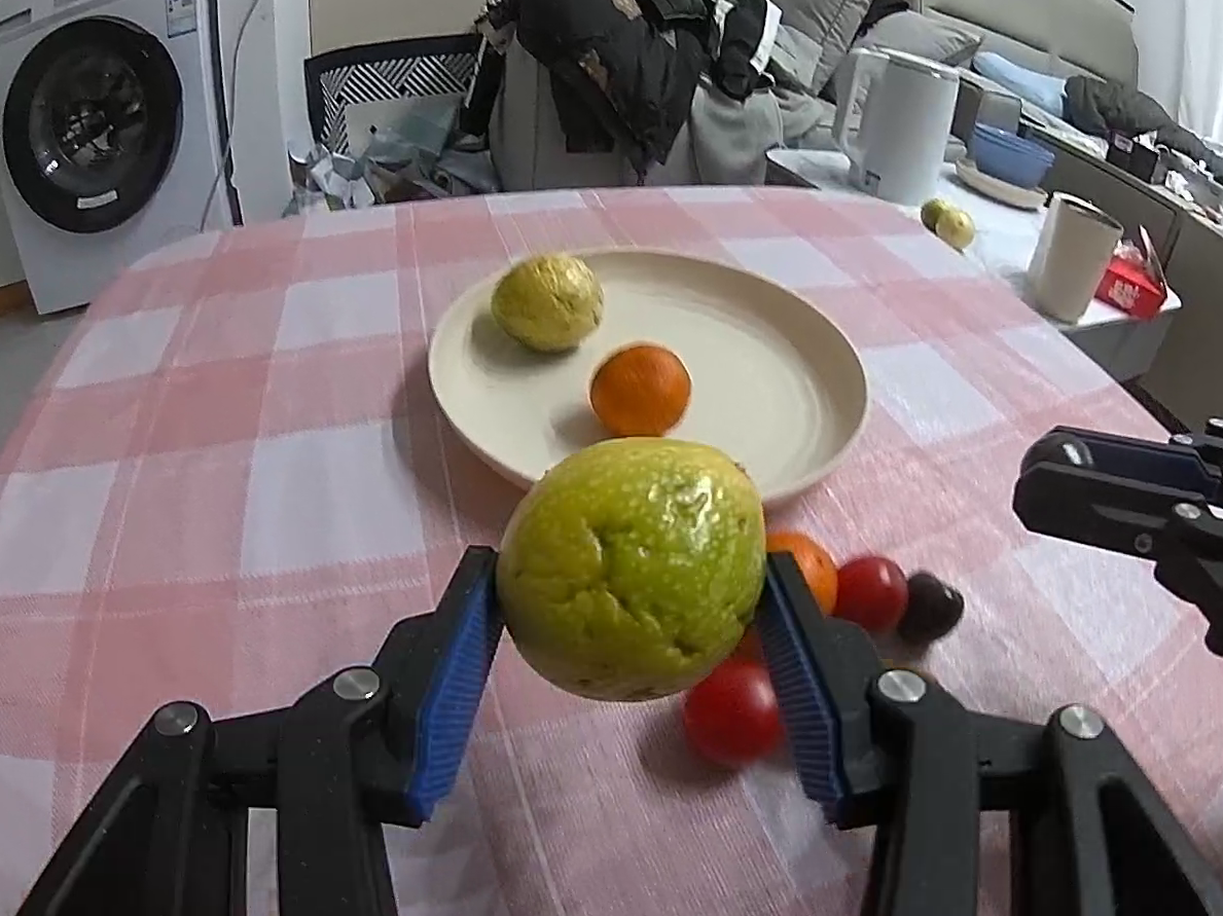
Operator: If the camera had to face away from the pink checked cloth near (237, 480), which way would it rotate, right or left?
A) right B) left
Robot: A
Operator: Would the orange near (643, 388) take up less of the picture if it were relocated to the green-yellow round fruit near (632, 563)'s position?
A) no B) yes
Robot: A
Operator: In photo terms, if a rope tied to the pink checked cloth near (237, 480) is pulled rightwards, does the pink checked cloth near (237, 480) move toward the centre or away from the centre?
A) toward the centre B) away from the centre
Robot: A
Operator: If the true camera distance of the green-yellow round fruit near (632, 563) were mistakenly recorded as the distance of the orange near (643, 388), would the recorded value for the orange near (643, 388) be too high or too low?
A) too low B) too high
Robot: A
